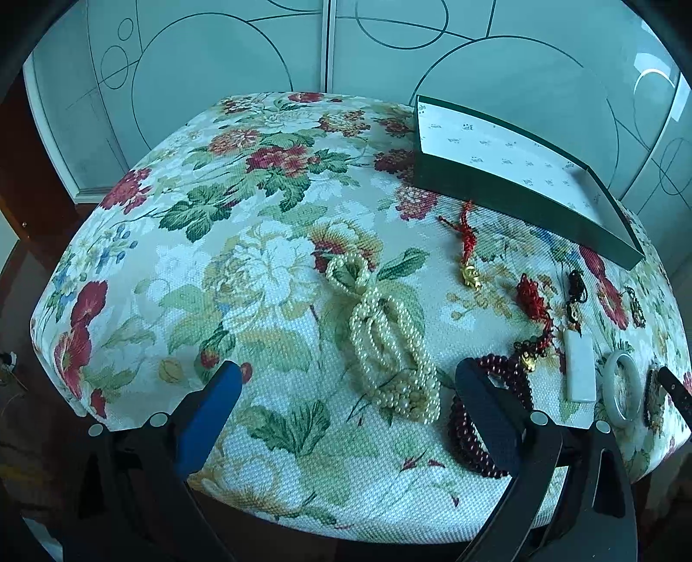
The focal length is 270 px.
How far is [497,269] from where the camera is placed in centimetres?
17.8

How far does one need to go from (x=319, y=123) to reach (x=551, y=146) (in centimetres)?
36.9

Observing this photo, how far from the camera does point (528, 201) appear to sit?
0.633 ft

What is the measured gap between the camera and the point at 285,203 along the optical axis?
0.198m

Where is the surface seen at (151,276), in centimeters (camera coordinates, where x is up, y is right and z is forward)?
(0.9, -14.6, 15.6)

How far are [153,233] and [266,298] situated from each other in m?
0.133

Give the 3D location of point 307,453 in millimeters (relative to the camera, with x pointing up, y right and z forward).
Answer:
(-79, -20, 109)

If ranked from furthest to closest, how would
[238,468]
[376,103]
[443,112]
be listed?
[376,103] > [443,112] > [238,468]

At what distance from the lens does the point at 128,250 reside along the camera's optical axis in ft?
0.552

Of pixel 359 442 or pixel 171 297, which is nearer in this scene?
pixel 359 442

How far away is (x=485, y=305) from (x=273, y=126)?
31.3cm

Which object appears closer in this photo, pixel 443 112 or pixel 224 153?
pixel 224 153

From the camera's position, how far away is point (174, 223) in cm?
18.5

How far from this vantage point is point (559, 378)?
5.21 inches

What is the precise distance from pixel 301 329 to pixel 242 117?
34.3 centimetres

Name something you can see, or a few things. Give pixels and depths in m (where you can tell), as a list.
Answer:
- open green box (518,202): 0.198 m
- gold charm (466,246): 0.173 m
- coiled pearl necklace (384,342)
- dark red bead bracelet (472,436)
- red knot charm (531,298): 0.152 m

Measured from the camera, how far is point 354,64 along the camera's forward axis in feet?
1.126

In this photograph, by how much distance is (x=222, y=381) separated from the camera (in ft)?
0.301
